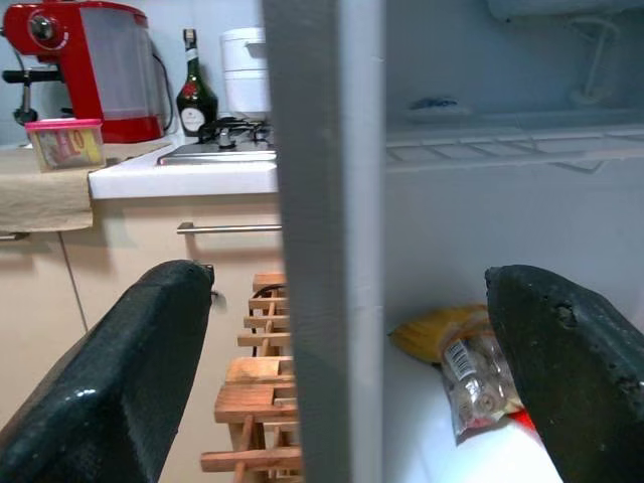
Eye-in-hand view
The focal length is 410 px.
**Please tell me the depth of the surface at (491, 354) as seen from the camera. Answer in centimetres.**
30.9

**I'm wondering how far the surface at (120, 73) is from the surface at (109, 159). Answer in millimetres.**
275

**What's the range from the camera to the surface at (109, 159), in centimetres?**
74.3

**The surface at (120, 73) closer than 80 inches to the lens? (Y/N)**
Y

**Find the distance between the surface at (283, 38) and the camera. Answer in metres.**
0.132

